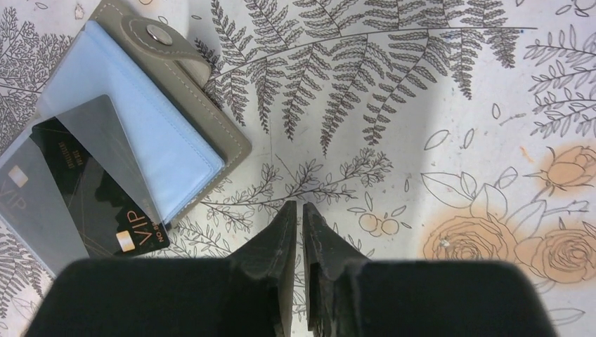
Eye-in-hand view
The grey card holder at 158,48 sits on which side of the fingers, left or right?
Left
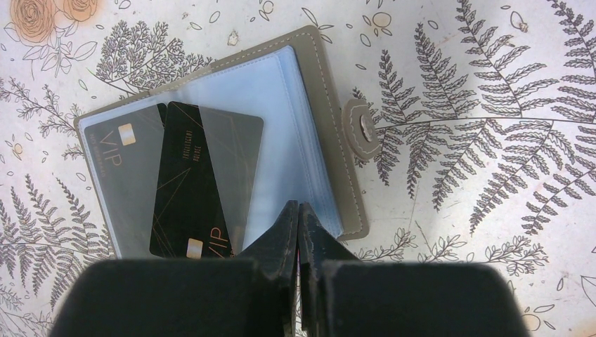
The dark VIP card at 189,232 sits on which side of the fingers, left or right?
Left
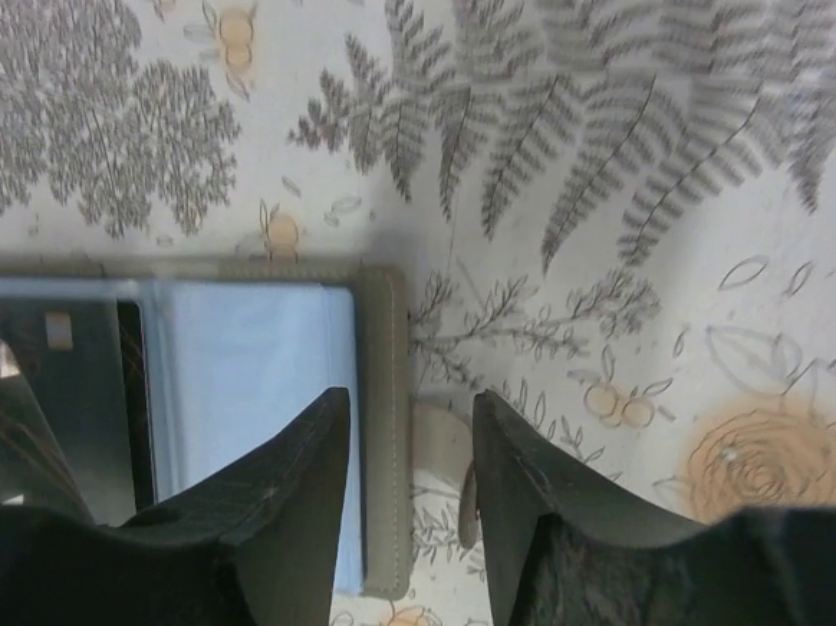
The grey card holder at 375,286 sits on which side of the fingers, left or right?
Left
